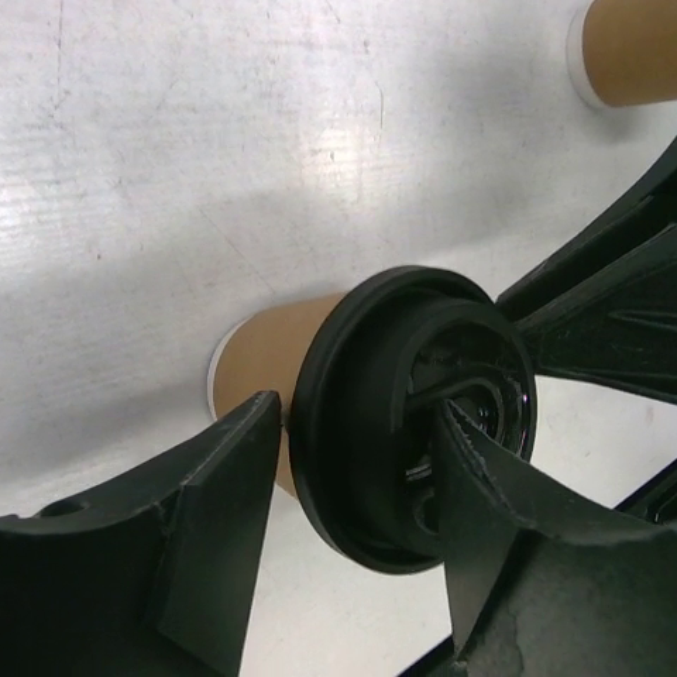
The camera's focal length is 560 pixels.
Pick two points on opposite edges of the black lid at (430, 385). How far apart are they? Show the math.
True span ≈ 7.7 cm
Edge pixels: (312, 522), (498, 308)
Span in the image = sqrt((498 - 312)^2 + (522 - 308)^2) = 284 px
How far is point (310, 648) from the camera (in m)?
0.26
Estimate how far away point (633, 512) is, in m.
0.43
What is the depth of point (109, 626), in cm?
6.0
